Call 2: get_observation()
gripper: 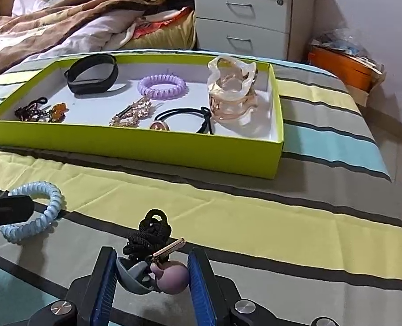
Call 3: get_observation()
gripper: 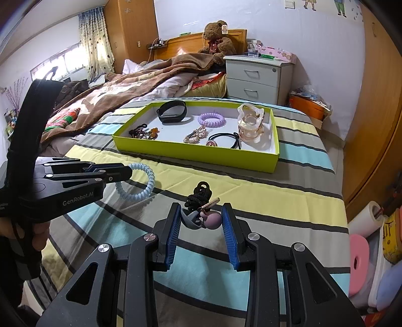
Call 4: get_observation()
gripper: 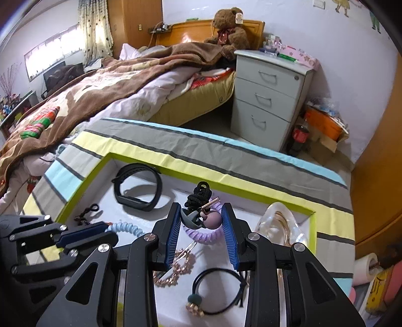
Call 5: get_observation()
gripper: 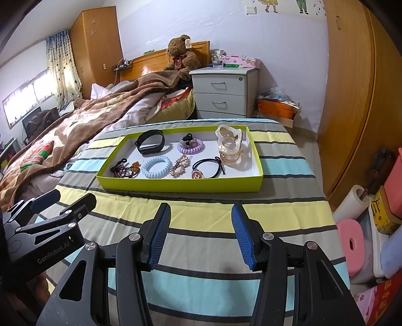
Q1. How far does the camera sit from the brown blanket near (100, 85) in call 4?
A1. Approximately 72.1 cm

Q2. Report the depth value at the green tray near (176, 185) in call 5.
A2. Approximately 21.8 cm

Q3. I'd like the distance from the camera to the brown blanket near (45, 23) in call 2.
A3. Approximately 102.0 cm

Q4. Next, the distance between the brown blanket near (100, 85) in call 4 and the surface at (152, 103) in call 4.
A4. Approximately 55.1 cm

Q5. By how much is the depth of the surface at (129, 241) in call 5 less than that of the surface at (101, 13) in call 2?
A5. 71.9 cm

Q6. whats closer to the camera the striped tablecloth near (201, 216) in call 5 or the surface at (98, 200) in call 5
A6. The striped tablecloth near (201, 216) in call 5

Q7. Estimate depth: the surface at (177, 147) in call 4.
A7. Approximately 24.1 cm

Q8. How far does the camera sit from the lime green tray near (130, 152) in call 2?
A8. Approximately 20.4 cm

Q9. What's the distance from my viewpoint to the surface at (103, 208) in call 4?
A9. Approximately 17.0 cm

